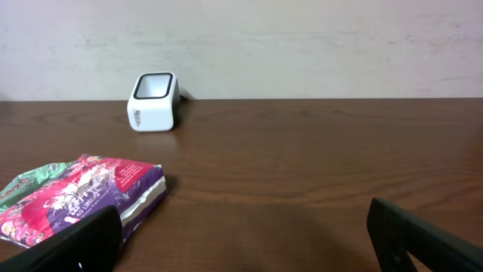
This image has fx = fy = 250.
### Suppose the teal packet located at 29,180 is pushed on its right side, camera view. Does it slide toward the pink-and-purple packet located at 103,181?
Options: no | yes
no

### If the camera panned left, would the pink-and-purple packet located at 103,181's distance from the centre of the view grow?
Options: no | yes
no

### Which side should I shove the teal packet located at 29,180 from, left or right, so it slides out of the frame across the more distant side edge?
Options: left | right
left

